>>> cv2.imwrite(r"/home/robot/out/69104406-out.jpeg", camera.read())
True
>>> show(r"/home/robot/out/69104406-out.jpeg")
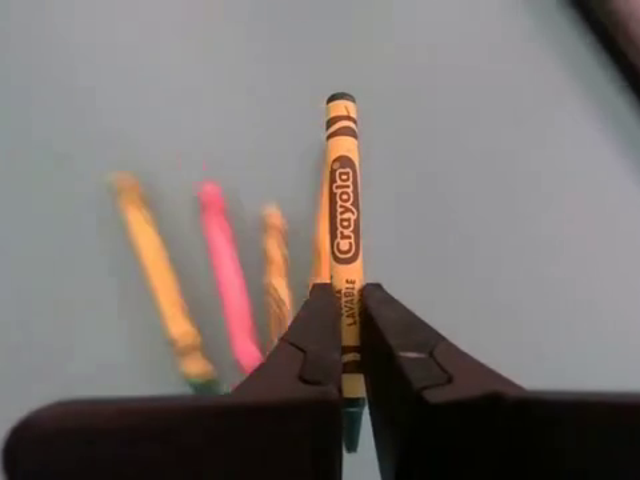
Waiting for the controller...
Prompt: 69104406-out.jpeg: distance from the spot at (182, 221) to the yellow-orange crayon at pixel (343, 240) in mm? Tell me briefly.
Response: About 79 millimetres.

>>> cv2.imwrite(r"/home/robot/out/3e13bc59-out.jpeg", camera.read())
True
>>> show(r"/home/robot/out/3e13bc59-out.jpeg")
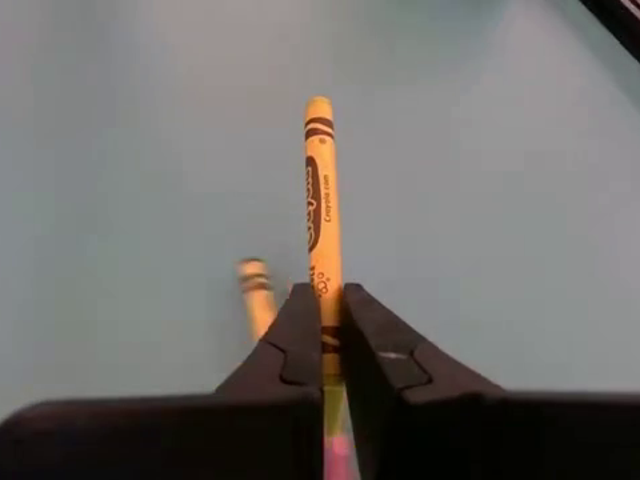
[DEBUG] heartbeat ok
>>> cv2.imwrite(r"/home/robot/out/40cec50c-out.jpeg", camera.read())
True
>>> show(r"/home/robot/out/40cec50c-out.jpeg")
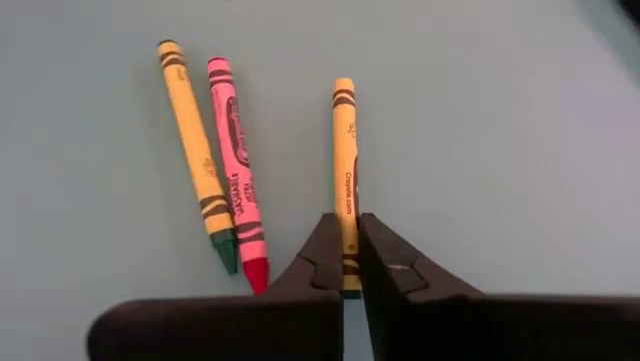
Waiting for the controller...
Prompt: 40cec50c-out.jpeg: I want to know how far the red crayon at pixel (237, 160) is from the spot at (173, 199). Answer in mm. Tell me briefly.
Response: They're about 25 millimetres apart.

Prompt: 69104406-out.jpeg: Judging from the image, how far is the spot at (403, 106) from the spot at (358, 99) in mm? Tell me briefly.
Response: It comes to 23 millimetres.

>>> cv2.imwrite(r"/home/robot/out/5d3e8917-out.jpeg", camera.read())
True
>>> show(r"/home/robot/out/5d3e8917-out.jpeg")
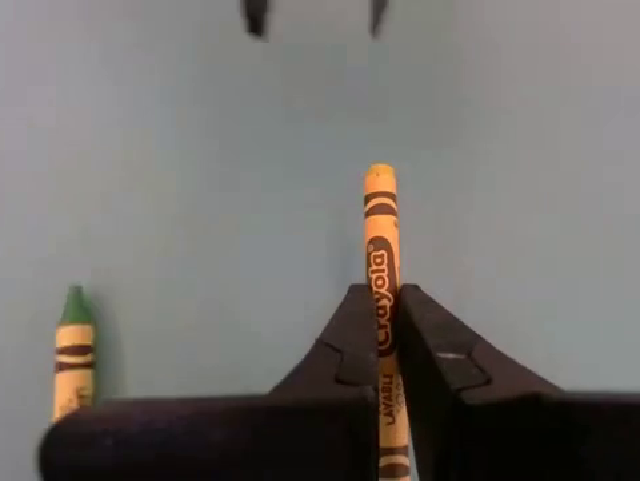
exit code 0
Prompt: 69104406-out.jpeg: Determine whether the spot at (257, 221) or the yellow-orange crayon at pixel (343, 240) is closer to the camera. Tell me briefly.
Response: The yellow-orange crayon at pixel (343, 240), I think.

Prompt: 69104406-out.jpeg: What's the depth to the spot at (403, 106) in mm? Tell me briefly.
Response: 206 millimetres.

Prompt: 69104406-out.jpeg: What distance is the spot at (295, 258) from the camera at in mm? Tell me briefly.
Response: It's about 164 millimetres away.

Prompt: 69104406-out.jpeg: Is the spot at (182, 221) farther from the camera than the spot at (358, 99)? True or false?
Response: False

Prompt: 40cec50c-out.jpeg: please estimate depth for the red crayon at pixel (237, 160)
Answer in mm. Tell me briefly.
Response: That's 111 millimetres.

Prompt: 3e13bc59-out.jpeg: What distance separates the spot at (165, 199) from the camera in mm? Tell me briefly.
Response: Maybe 162 millimetres.

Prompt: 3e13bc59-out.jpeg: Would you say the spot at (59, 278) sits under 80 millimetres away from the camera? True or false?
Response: False

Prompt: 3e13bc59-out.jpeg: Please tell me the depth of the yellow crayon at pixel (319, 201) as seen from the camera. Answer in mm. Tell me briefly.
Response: The yellow crayon at pixel (319, 201) sits about 108 millimetres away.

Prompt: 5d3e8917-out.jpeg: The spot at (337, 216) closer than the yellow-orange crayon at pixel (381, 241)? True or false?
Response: False

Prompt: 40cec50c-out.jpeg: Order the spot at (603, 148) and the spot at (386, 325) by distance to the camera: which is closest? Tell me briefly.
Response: That's the spot at (386, 325).

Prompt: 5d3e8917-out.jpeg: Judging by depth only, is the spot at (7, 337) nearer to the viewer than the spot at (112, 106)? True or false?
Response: True

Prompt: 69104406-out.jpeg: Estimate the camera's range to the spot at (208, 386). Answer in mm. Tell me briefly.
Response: About 137 millimetres.

